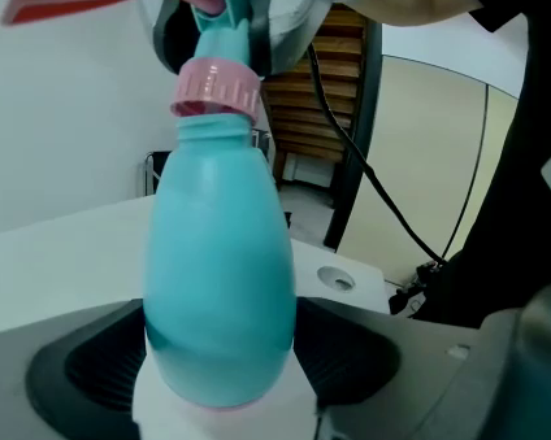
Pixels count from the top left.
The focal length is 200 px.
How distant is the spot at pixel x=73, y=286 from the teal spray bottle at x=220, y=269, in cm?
24.3cm
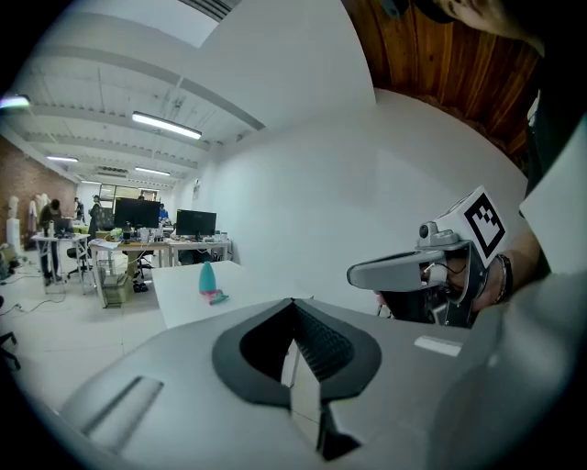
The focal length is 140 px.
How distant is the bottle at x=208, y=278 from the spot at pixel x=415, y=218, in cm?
142.9cm
